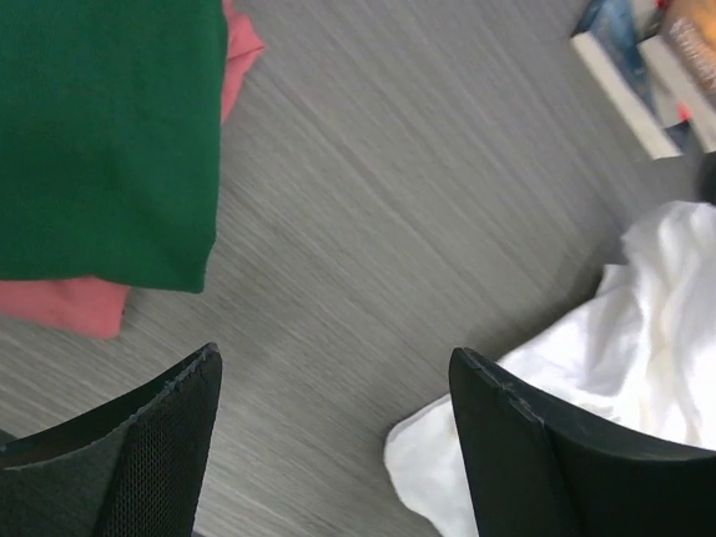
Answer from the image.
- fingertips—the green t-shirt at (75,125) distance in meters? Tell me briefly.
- My estimate: 0.119 m.
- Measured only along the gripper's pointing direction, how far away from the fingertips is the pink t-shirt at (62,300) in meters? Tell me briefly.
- Roughly 0.053 m.
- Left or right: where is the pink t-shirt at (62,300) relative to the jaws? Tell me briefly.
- It's left for the pink t-shirt at (62,300).
